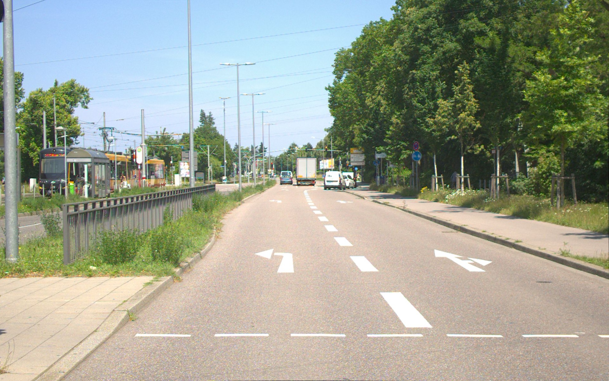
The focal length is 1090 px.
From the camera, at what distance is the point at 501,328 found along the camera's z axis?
10.6 m

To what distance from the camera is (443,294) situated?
13.6m

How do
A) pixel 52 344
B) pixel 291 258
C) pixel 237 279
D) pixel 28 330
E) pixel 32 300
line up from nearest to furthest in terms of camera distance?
1. pixel 52 344
2. pixel 28 330
3. pixel 32 300
4. pixel 237 279
5. pixel 291 258

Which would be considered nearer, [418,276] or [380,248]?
[418,276]

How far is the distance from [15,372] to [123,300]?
13.0 ft

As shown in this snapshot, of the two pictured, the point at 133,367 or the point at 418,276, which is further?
the point at 418,276

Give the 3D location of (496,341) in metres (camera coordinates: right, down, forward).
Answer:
(1.75, 1.38, 9.79)

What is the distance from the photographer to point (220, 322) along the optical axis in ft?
36.0

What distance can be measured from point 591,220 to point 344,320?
56.6 feet

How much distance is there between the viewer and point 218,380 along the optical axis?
7886mm

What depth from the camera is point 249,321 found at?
11.0 m

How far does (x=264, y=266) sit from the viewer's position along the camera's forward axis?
1752cm

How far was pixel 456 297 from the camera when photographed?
13203 mm

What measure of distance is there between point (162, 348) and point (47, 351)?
1002mm

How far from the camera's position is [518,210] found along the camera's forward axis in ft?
115

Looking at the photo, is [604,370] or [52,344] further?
[52,344]

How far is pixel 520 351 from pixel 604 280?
21.2 feet

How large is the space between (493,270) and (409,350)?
790 centimetres

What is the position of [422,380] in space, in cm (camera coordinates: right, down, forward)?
(87, 140, 790)

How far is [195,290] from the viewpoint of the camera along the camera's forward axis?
13911mm

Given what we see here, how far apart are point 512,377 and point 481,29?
51238mm

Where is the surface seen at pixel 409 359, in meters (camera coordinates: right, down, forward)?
(0.87, 1.39, 8.81)

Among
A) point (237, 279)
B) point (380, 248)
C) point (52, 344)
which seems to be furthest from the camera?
point (380, 248)
